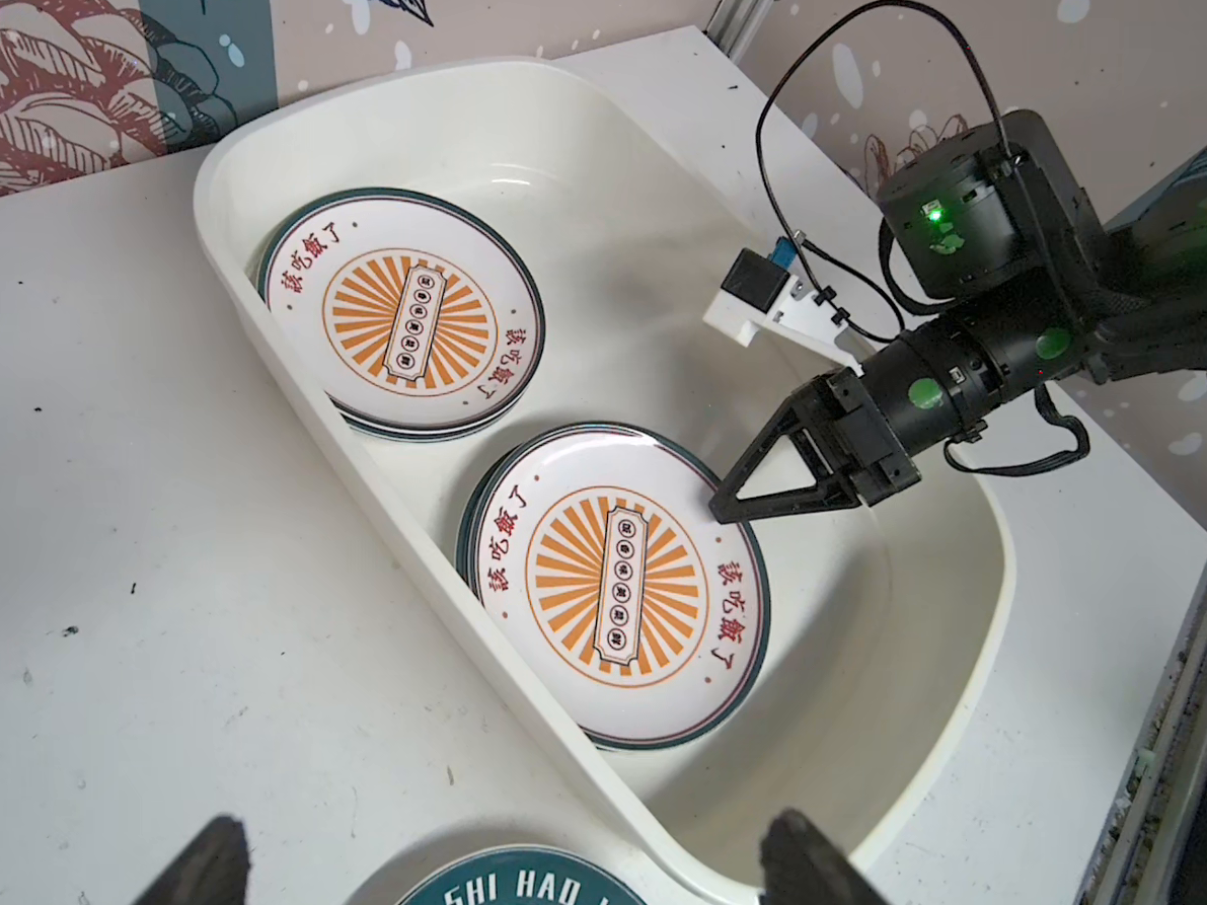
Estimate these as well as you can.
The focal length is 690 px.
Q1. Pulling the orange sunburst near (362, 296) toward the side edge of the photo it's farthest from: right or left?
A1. right

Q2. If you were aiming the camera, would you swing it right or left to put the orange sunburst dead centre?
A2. left

